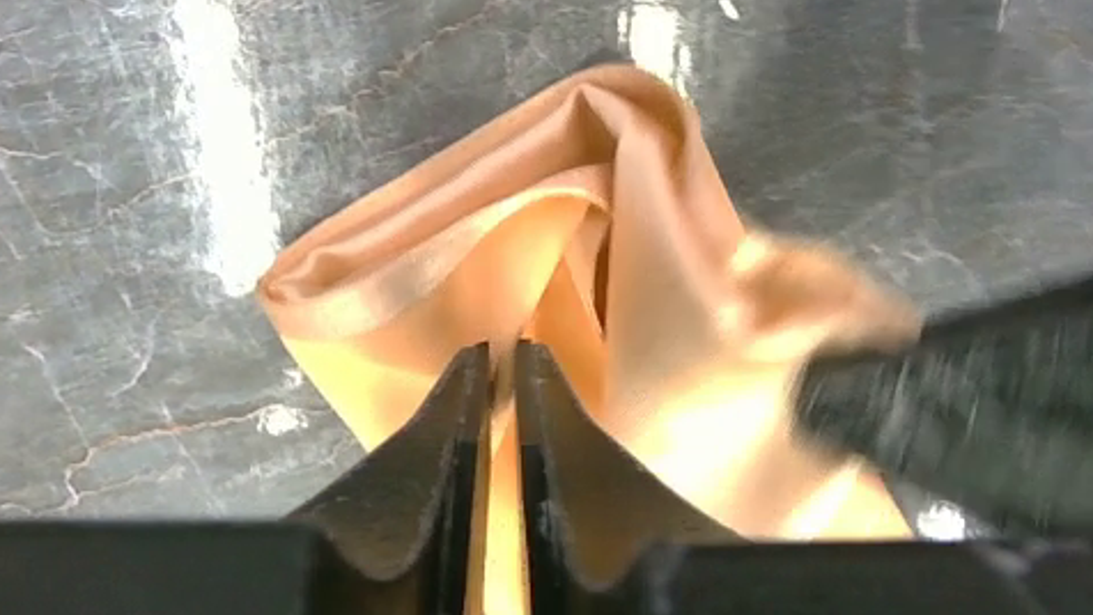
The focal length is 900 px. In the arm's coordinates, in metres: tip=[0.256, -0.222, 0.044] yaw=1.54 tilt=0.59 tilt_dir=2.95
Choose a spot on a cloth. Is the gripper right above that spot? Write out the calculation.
Cloth: at (577, 228)
Spot straight below the gripper: (495, 342)
Error right in the picture ~ 0.015 m
Error up in the picture ~ 0.019 m
Picture right, in the arm's axes = (cos(yaw), sin(yaw)) = (cos(1.54), sin(1.54)) = (0.031, 1.000)
Picture up, in the arm's axes = (-sin(yaw), cos(yaw)) = (-1.000, 0.031)
Move = error right * picture right + error up * picture up = 0.015 * (0.031, 1.000) + 0.019 * (-1.000, 0.031) = (-0.019, 0.016) m
Target = tip + move = (0.256, -0.222) + (-0.019, 0.016) = (0.237, -0.206) m
Distance to move = sqrt((-0.019)**2 + 0.016**2) = 0.025 m
Lined up (within 0.02 m)? 0.025 >= 0.02, so no
